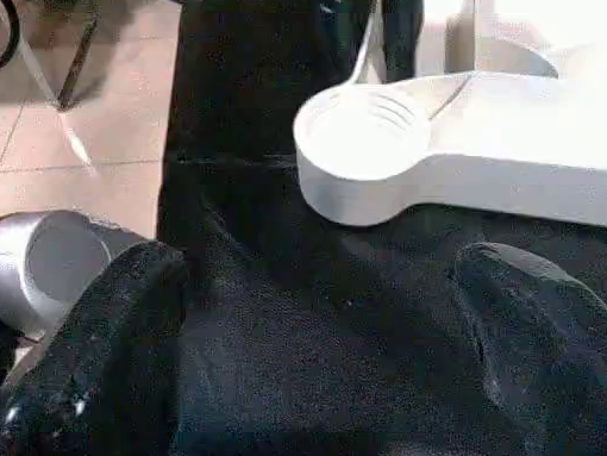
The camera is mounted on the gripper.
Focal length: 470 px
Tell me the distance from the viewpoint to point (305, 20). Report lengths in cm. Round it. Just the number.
30

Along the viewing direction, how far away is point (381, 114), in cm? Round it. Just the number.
19

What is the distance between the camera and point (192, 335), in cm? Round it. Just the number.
18

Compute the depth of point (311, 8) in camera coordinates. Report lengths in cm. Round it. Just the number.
31

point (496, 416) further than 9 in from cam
Nope

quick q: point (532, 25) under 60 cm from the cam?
Yep

